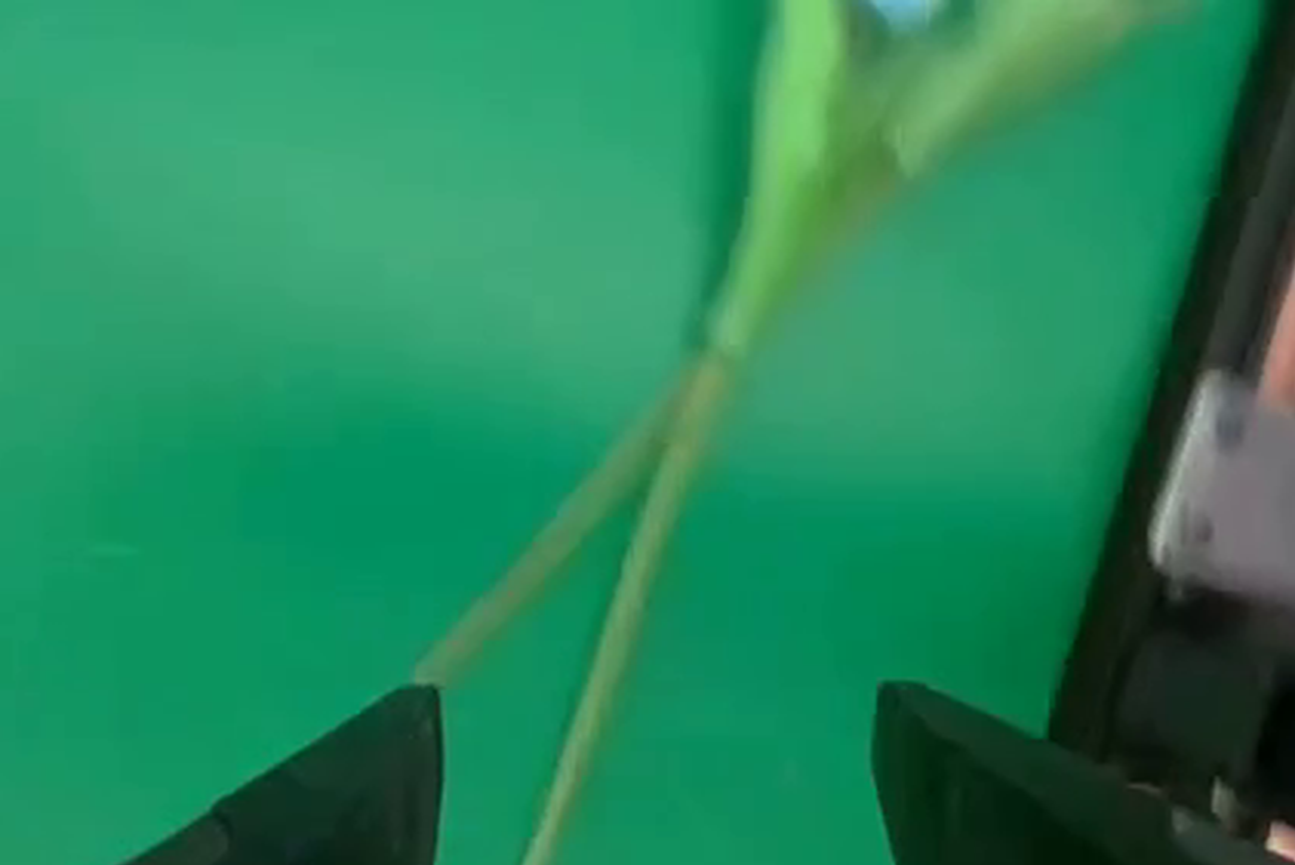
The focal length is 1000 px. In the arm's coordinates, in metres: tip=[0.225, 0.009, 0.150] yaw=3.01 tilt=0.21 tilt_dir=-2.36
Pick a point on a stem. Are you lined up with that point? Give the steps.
Stem: pixel (709, 380)
Where the gripper would land: (539, 503)
Gap right in the picture: about 0.048 m
Gap up in the picture: about 0.033 m
Picture right, in the arm's axes = (cos(yaw), sin(yaw)) = (cos(3.01), sin(3.01)) = (-0.991, 0.131)
Picture up, in the arm's axes = (-sin(yaw), cos(yaw)) = (-0.131, -0.991)
Move = gap right * picture right + gap up * picture up = 0.048 * (-0.991, 0.131) + 0.033 * (-0.131, -0.991) = (-0.052, -0.026) m
Goal = tip + move = (0.225, 0.009) + (-0.052, -0.026) = (0.173, -0.017) m
Length of the move = sqrt((-0.052)^2 + (-0.026)^2) = 0.058 m
Lined up (within 0.02 m)? 0.058 >= 0.02, so no
